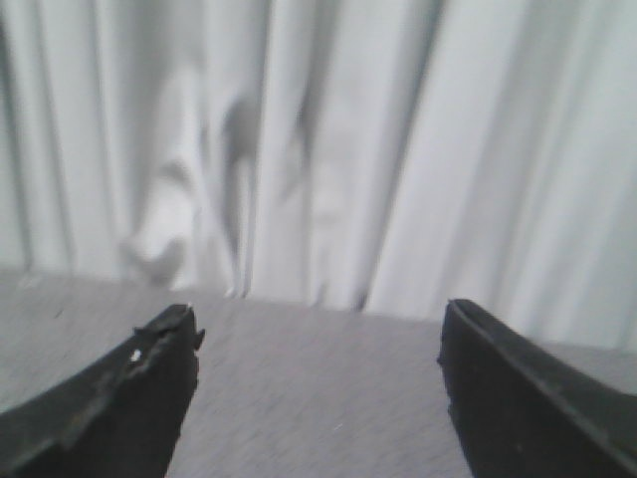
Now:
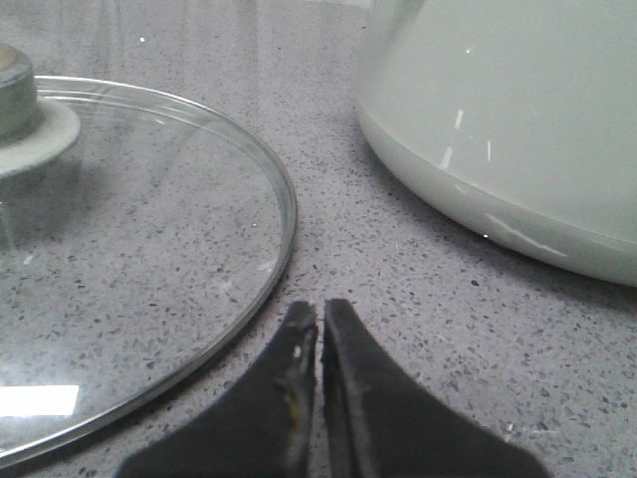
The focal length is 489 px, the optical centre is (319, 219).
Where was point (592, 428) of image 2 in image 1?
out of view
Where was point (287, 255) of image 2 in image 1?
out of view
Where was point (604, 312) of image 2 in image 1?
out of view
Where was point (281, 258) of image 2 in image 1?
out of view
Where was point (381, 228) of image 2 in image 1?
out of view
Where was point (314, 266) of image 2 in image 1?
out of view
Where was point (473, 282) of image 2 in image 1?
out of view
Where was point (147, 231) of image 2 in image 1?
out of view
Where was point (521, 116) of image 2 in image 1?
out of view
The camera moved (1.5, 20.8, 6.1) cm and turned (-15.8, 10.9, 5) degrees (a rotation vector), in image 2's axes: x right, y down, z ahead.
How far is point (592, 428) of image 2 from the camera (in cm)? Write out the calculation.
Match in image 1: out of view, so can't triangulate
Depth ≈ 15.5 cm
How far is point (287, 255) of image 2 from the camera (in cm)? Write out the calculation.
Match in image 1: out of view, so can't triangulate
Depth ≈ 20.3 cm
